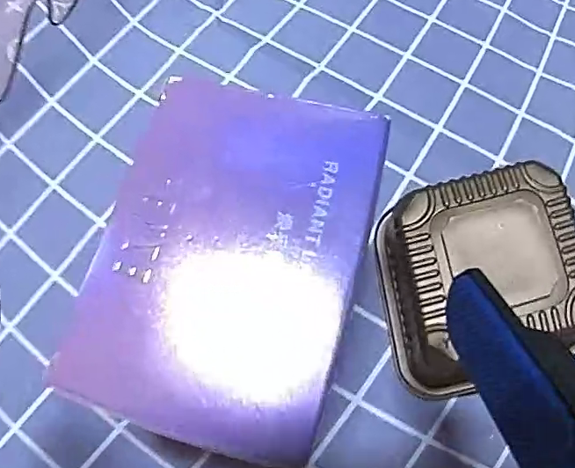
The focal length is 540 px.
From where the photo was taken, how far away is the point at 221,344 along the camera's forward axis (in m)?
0.099

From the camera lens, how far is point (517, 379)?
8.7 cm

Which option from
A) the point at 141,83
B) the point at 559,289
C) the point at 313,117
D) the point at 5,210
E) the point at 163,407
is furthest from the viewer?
the point at 141,83

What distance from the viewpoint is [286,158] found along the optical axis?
0.365ft

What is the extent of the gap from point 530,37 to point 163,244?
0.198m

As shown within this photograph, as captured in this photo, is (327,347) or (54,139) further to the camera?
(54,139)

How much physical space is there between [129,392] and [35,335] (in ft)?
0.323

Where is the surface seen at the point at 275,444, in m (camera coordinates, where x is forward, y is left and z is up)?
(0.092, 0.001, -0.038)

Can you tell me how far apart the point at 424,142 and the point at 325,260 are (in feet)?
0.372

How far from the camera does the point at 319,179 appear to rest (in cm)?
11.0

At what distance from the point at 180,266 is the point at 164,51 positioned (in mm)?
142

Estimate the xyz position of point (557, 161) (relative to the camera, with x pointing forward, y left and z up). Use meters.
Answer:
(0.197, -0.109, 0.024)

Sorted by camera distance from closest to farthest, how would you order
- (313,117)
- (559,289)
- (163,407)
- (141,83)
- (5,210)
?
(163,407), (313,117), (559,289), (5,210), (141,83)

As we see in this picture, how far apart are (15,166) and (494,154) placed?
0.618ft

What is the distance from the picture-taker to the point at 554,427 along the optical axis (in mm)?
75

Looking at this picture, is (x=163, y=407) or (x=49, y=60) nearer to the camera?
(x=163, y=407)

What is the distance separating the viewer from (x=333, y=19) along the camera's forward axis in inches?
8.73

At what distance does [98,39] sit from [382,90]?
12.3cm

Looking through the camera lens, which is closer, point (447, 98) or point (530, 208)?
point (530, 208)

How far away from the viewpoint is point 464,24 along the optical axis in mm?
221

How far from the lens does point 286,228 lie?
0.106 metres

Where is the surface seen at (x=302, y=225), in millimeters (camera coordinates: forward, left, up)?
(106, -3, 2)

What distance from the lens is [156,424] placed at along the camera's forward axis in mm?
93
